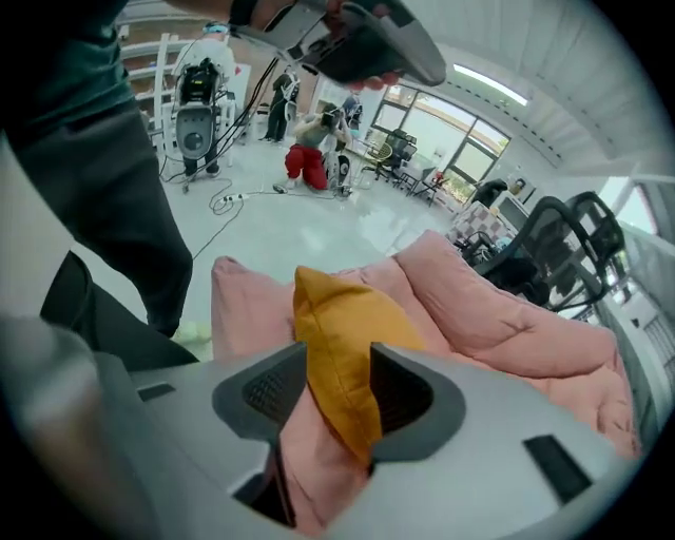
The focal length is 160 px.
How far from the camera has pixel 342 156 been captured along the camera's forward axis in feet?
5.523

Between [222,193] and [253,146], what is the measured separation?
1.767 metres

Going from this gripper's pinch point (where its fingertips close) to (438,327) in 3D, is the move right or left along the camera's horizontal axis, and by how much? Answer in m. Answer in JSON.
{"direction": "right", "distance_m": 0.305}

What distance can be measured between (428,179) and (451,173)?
0.824 metres

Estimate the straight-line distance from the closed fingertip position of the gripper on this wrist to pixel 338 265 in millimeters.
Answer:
993

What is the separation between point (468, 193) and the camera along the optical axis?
2.997 meters

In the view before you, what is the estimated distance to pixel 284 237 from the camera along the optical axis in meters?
1.082

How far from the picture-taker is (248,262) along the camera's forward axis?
34.14 inches

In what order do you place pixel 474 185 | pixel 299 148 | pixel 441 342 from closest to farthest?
1. pixel 441 342
2. pixel 299 148
3. pixel 474 185

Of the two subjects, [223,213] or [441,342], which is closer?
[441,342]

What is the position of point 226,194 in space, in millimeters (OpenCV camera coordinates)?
(-972, -621, 1144)

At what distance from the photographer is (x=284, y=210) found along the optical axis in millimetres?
1264

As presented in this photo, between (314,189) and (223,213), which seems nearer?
(223,213)

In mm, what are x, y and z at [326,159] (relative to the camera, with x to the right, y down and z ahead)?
(-124, -1185, 1571)

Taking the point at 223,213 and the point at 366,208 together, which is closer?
the point at 223,213

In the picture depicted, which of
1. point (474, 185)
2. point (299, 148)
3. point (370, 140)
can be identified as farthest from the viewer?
point (370, 140)

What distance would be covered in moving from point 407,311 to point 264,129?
3871 mm

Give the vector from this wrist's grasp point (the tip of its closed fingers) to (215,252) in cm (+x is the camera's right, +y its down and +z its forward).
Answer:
(-72.9, -13.2, 70.8)

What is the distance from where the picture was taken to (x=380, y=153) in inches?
86.27

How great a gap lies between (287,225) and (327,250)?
14.68 inches

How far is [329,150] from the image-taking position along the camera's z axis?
5.044ft

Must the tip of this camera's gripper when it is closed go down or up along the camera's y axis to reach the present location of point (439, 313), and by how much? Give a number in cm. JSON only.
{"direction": "down", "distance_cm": 8.5}

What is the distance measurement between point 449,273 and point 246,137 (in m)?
3.576

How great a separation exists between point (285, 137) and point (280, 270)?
10.736 ft

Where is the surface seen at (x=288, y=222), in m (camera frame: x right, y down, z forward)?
(-0.388, -0.345, 1.193)

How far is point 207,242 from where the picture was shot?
83.1cm

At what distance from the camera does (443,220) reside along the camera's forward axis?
284.2 cm
